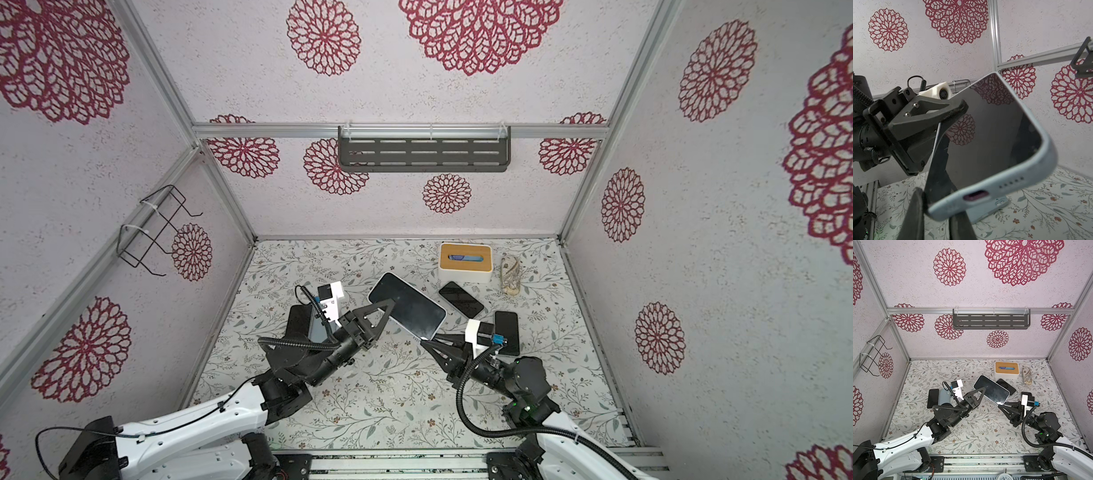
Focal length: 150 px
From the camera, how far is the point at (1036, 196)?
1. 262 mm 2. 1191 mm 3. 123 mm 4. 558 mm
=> 4
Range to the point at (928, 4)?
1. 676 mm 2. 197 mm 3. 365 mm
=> 1
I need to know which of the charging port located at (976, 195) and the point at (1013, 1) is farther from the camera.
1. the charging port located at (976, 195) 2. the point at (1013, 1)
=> 2
